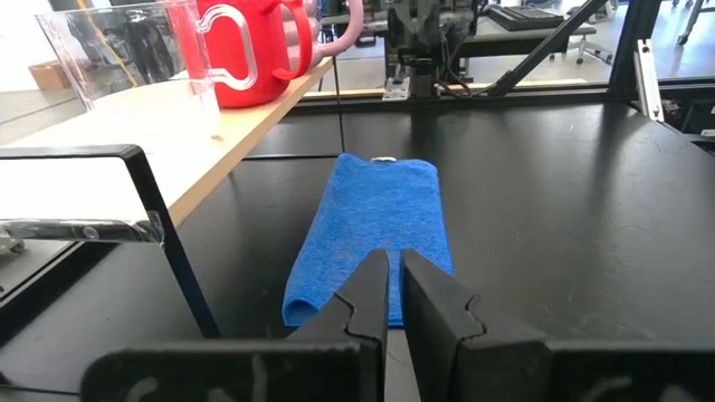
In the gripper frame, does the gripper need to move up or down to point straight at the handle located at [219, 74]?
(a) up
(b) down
(a)
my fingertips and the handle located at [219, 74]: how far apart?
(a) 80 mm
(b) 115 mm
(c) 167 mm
(c)
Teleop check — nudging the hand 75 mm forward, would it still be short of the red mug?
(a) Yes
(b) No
(a)
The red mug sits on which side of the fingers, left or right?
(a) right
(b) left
(b)
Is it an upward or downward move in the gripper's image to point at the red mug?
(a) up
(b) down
(a)
